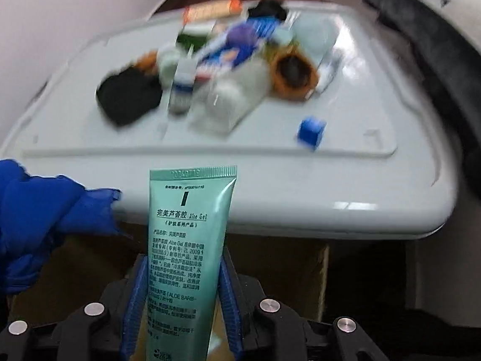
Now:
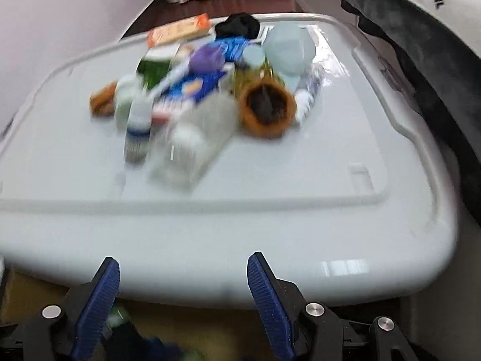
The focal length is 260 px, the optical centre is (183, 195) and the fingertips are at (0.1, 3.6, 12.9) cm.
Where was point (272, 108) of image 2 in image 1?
[298, 74]
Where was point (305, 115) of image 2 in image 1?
[325, 87]
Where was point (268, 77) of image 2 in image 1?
[295, 51]
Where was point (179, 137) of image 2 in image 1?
[222, 89]
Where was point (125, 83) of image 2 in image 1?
[166, 49]
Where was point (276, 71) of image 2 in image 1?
[302, 48]
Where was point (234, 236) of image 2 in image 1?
[264, 174]
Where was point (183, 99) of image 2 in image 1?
[222, 64]
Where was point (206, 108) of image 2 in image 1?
[243, 71]
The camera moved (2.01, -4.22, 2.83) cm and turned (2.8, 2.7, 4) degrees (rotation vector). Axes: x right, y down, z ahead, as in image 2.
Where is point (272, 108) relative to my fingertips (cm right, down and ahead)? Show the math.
Same point in image 1: (298, 74)
Lens distortion: too large to triangulate
Estimated depth ~ 20.6 cm
Right of the camera ~ 7.7 cm
Down from the camera ~ -7.5 cm
Offset = (right, down, depth) - fingertips = (7.7, -7.5, 20.6) - (0.1, 3.6, 12.9) = (7.6, -11.1, 7.7) cm
Is that point where the fingertips would close? no
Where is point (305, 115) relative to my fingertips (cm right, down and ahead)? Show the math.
Same point in image 1: (325, 87)
Lens distortion: too large to triangulate
Estimated depth ~ 22.8 cm
Right of the camera ~ 12.1 cm
Down from the camera ~ -7.9 cm
Offset = (right, down, depth) - fingertips = (12.1, -7.9, 22.8) - (0.1, 3.6, 12.9) = (12.0, -11.5, 9.9) cm
Is that point where the fingertips would close? no
